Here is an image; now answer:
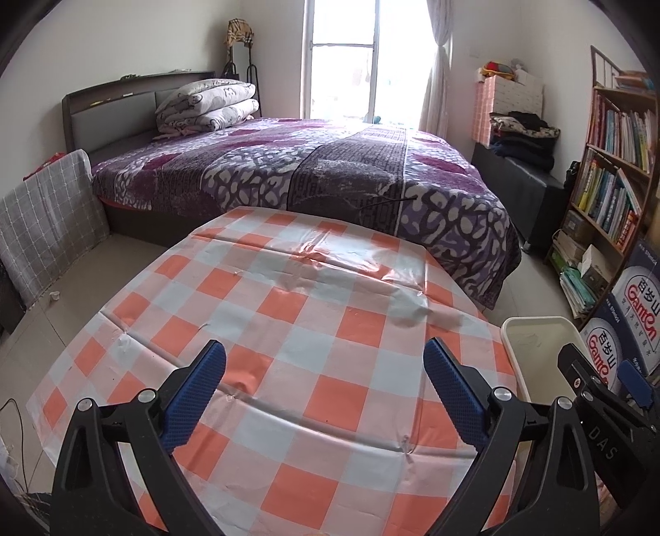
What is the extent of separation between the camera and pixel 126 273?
2.522 ft

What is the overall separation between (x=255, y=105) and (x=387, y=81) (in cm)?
130.4

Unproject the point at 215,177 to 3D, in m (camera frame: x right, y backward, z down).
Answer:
(-0.305, -0.624, -0.266)

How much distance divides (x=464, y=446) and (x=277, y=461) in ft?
0.632

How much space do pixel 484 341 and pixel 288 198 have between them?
50.4 cm

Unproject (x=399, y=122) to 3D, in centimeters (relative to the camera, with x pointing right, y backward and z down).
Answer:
(74.8, -215.5, -151.7)

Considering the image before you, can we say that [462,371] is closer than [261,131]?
Yes

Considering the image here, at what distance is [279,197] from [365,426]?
525mm

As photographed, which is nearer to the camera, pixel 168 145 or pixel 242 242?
pixel 242 242

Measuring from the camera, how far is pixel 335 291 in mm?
369

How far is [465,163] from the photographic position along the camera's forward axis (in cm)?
82.2

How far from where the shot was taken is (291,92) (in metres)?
2.146

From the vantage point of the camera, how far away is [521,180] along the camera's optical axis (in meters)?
1.024

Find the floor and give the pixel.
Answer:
[54, 295]

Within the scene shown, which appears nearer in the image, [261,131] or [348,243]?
[348,243]

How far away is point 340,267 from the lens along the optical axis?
0.400 m

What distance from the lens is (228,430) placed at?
0.679 feet

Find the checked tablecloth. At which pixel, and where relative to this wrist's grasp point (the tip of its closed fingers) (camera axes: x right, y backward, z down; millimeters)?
(314, 330), offset (-14, -188, 38)

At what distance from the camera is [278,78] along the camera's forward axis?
2.069 metres
